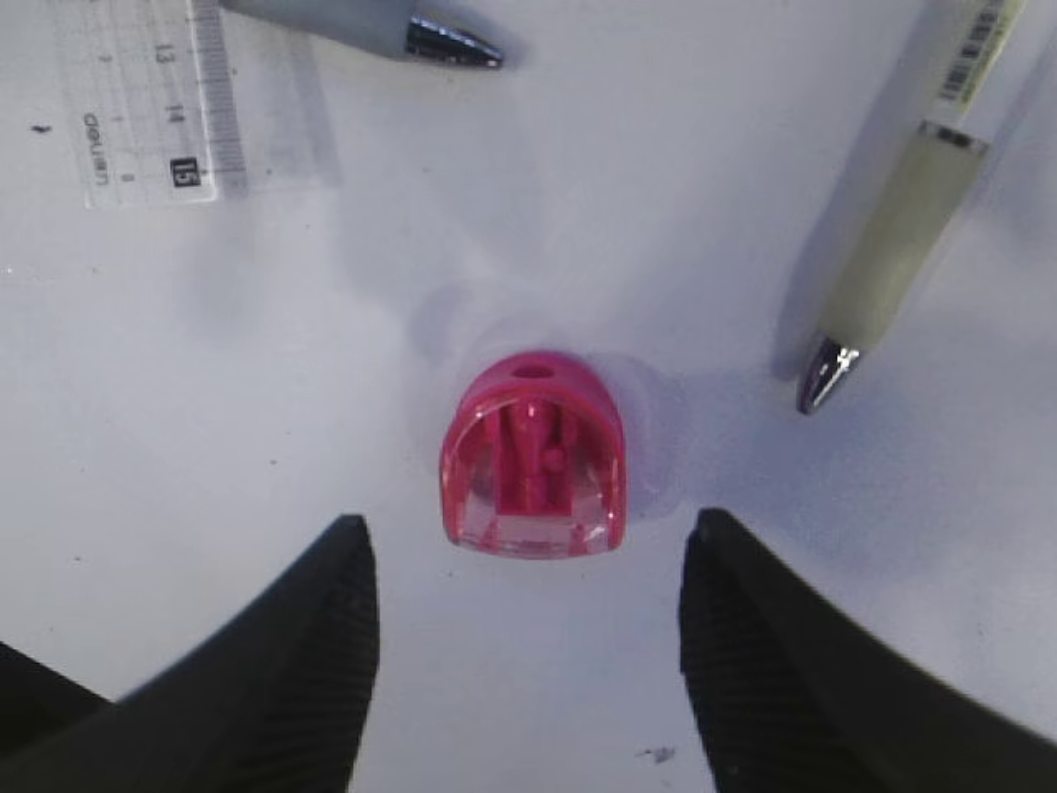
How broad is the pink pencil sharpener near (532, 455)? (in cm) It's about 3.5 centimeters across.
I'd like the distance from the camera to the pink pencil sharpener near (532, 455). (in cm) Somewhere near 15.5 centimeters.
